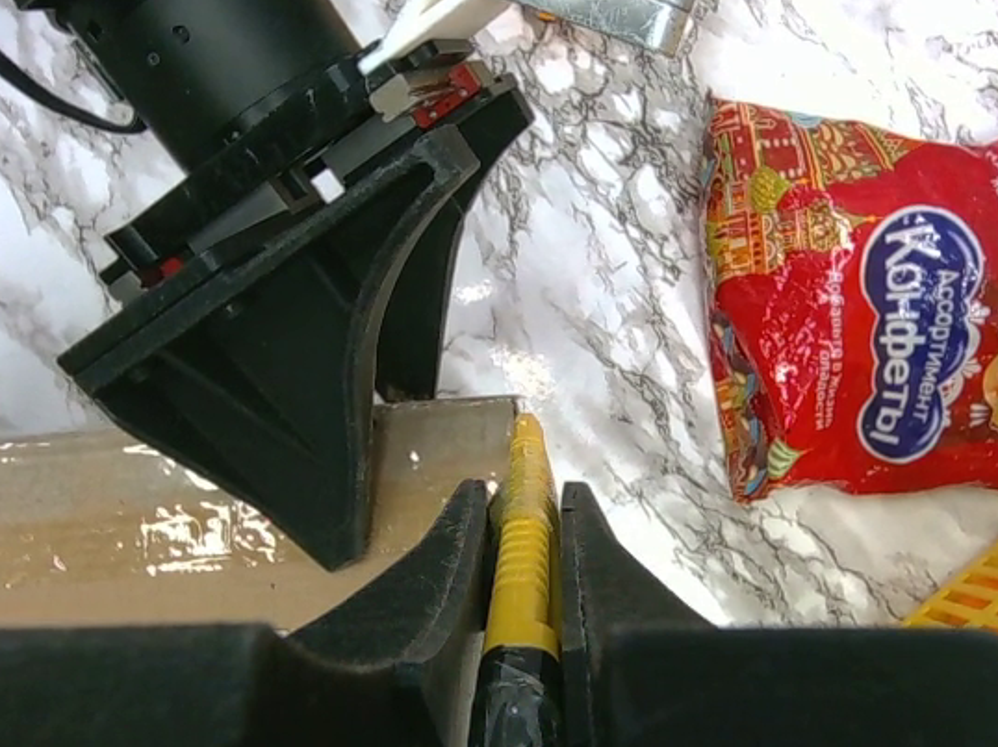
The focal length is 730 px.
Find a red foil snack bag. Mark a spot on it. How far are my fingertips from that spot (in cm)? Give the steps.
Where the fingertips would meet: at (529, 498), depth: about 14.9 cm
Red foil snack bag: at (915, 304), depth: about 35.4 cm
Forward = object depth - fingertip depth = 35.4 - 14.9 = 20.5 cm
Right of the fingertips: about 18.0 cm
Down from the fingertips: about -6.7 cm
Distance = sqrt(forward^2 + right^2 + down^2) = sqrt(20.5^2 + 18.0^2 + (-6.7)^2) = 28.1 cm
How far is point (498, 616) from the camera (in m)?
0.10
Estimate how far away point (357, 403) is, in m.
0.17
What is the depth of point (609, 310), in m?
0.40
